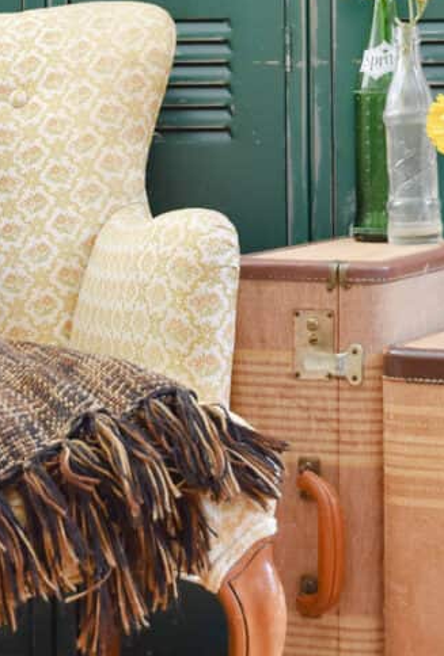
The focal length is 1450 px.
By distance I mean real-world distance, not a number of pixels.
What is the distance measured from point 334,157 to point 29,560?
992mm

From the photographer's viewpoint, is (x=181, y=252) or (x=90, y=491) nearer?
(x=90, y=491)

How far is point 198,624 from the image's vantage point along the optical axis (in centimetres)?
204

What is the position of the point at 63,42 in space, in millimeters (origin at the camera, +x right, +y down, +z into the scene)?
(-206, -369, 1848)

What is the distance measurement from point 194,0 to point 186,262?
0.70 meters

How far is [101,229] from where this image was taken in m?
1.78

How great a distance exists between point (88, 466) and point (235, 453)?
0.49 feet

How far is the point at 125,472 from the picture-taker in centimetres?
120

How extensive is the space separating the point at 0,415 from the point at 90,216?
24.6 inches

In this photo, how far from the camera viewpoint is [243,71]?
2023 millimetres

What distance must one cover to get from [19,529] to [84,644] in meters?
0.14

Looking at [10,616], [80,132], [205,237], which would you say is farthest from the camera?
[80,132]

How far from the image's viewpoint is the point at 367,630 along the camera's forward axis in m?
1.52

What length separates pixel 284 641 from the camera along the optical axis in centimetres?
147

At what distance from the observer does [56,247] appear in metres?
1.78

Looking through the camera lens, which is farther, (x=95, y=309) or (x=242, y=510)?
(x=95, y=309)

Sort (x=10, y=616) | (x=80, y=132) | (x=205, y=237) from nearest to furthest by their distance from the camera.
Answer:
(x=10, y=616) < (x=205, y=237) < (x=80, y=132)

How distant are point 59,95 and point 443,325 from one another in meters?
0.57

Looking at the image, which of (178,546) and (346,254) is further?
(346,254)

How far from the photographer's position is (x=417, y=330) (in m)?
1.59

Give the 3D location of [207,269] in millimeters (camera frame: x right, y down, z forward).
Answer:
(-15, -58, 1425)

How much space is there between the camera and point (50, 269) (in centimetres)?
178

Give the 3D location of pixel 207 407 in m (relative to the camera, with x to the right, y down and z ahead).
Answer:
(-0.01, 0.07, 1.28)
